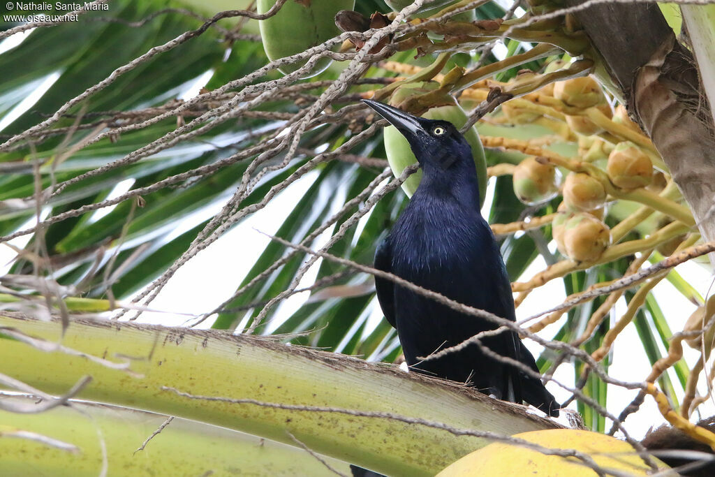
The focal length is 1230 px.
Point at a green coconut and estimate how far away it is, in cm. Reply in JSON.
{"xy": [441, 113], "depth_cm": 87.1}
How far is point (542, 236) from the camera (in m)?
1.124
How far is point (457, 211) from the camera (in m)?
1.101
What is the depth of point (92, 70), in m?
1.054
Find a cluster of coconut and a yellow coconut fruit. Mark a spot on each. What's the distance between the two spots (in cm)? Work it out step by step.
Cluster of coconut: pixel (584, 186), depth ≈ 84.9 cm
Yellow coconut fruit: pixel (579, 92), depth ≈ 85.3 cm
Difference in the image plane ≈ 6.6 cm
Depth difference = 85.3 − 84.9 = 0.4 cm
Straight-line distance = √(difference in the image plane² + depth difference²) = √(6.6² + 0.4²) = 6.6 cm
